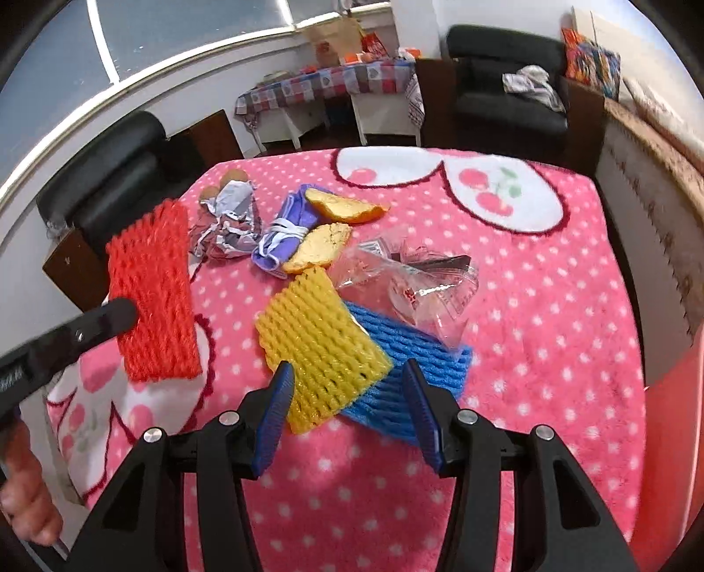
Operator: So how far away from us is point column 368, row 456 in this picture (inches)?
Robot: approximately 4.4 in
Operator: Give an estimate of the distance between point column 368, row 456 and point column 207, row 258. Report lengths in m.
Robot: approximately 0.225 m
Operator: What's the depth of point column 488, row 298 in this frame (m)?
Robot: approximately 0.152 m
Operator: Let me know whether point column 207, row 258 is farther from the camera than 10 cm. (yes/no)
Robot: yes
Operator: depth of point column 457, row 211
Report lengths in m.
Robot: approximately 0.204 m
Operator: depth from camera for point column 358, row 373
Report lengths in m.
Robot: approximately 0.118 m
